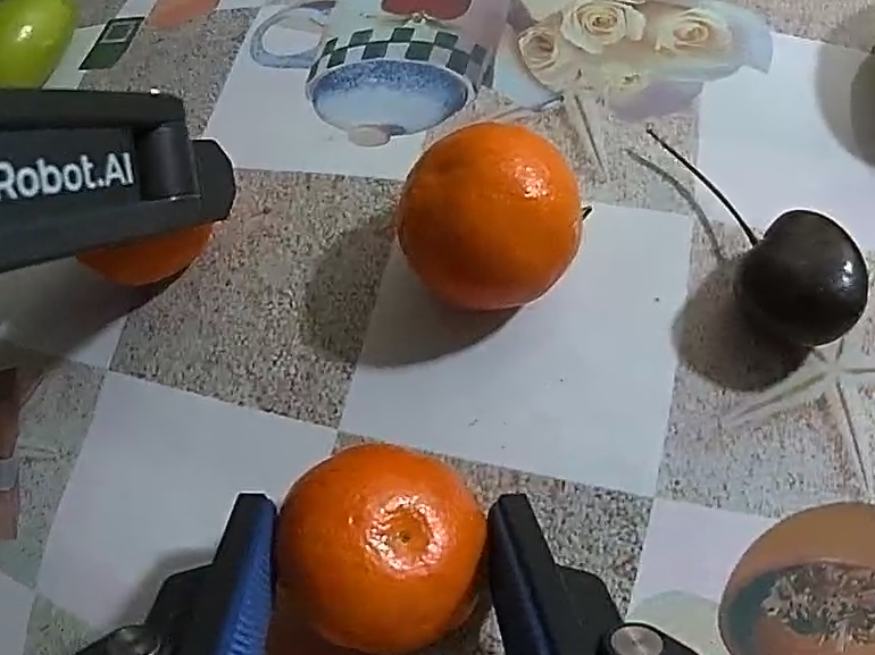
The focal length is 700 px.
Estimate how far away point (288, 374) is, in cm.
15.7
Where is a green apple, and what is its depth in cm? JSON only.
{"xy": [15, 39], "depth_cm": 20.5}
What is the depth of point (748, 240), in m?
0.14
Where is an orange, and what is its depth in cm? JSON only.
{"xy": [489, 213], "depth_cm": 12.2}
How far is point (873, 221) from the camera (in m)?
0.13
